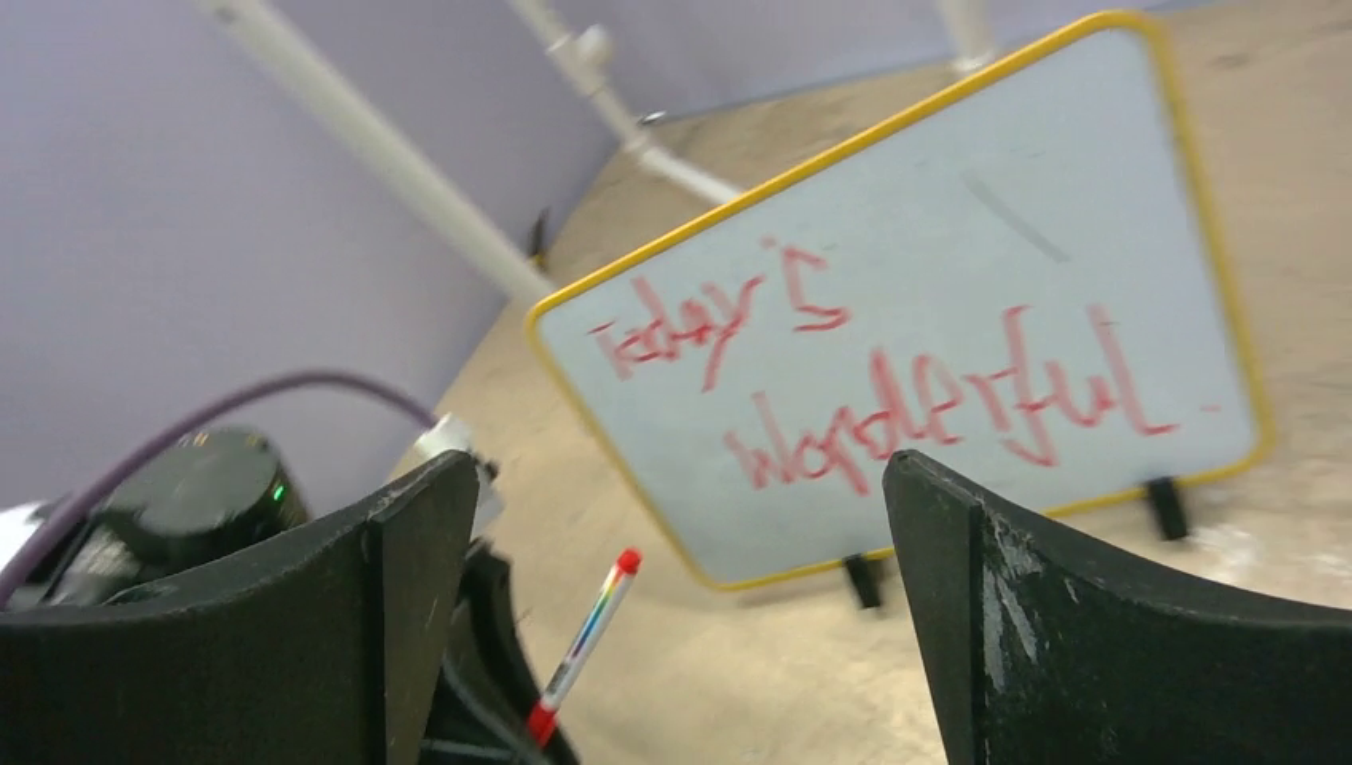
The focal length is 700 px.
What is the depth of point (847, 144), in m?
0.277
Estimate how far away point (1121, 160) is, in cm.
25.6
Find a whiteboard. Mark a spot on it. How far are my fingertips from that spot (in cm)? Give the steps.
Where the fingertips would meet: at (679, 514), depth ≈ 14.8 cm
Whiteboard: at (951, 298), depth ≈ 29.9 cm
Forward = object depth − fingertip depth = 29.9 − 14.8 = 15.1 cm
Right of the fingertips ≈ 11.5 cm
Down from the fingertips ≈ -6.6 cm
Distance = √(forward² + right² + down²) = √(15.1² + 11.5² + (-6.6)²) = 20.1 cm
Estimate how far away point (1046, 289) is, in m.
0.287
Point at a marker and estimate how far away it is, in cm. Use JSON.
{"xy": [542, 724], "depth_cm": 33.7}
